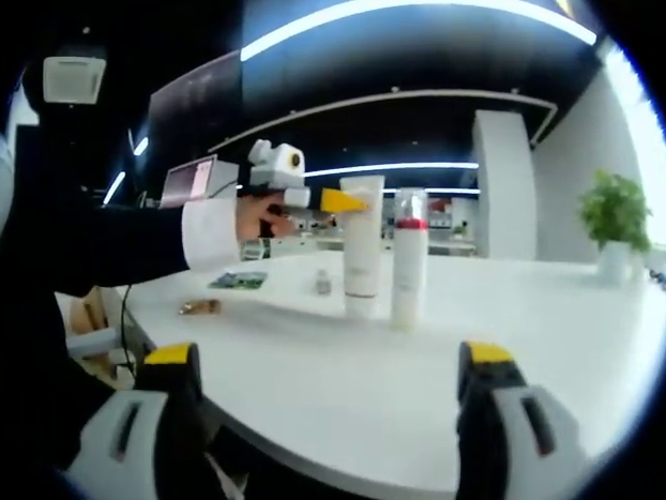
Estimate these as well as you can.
The z-distance from the camera to the tiny bottle located at (x=322, y=282) is 41 cm.
The depth of the white tube located at (x=362, y=247) exceeds that of the white table located at (x=438, y=360) by 10 cm.
The distance of the tiny bottle located at (x=322, y=282) from the white tube located at (x=362, y=247) is about 16 cm.
As the crow flies, the white table located at (x=438, y=360) to the point at (x=272, y=250) is 331 cm.
Looking through the camera, the point at (x=265, y=281) is about 51 cm away.
